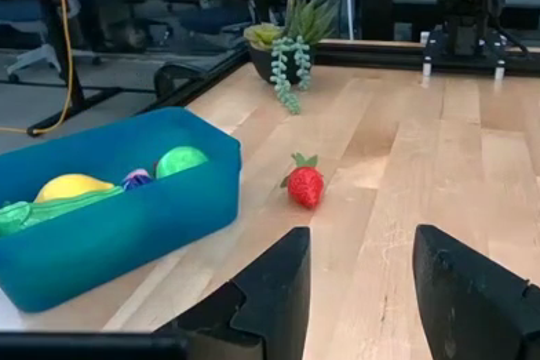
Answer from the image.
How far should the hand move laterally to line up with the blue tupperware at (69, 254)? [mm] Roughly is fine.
Around 170 millimeters left.

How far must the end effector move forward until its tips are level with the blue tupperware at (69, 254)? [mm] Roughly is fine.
152 millimeters or so.

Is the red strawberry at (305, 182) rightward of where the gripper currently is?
No

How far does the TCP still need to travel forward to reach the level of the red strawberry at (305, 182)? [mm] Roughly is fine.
256 millimeters from the fingertips.

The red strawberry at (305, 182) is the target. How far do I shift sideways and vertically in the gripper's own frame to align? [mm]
Shift 21 millimeters left and 83 millimeters down.

